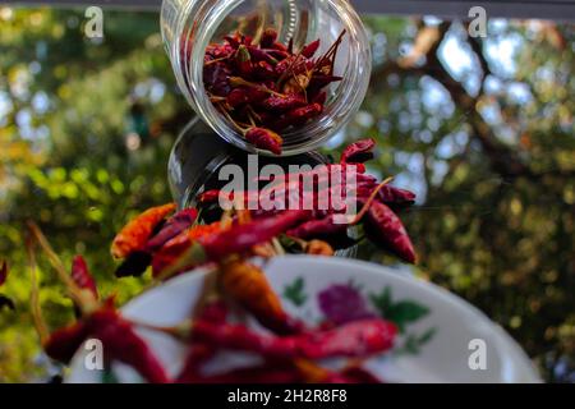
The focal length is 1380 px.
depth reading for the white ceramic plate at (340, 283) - 46.3 centimeters.
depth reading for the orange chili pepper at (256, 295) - 45.2 centimeters.
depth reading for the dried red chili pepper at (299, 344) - 44.3 centimeters.
